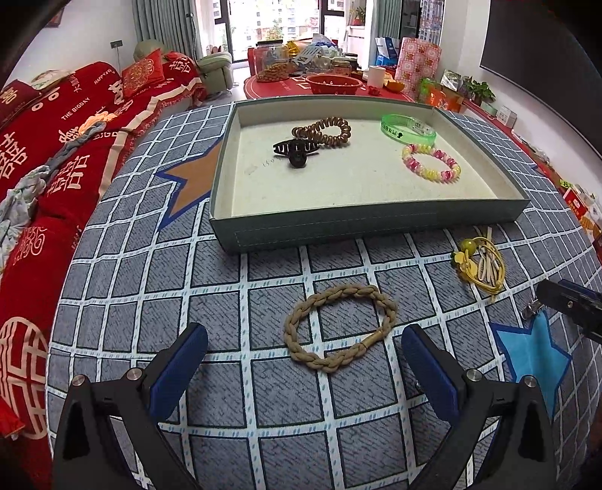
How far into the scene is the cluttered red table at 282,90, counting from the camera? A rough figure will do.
roughly 708 mm
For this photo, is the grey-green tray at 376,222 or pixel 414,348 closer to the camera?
pixel 414,348
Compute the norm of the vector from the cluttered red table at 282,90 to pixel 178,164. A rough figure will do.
roughly 720 mm
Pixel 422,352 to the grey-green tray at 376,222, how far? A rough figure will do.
roughly 86 mm
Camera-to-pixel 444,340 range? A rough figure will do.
roughly 115 mm
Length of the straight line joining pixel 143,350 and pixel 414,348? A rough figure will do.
roughly 154 mm
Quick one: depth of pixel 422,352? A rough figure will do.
roughly 85 mm
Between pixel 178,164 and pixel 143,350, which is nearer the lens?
pixel 143,350
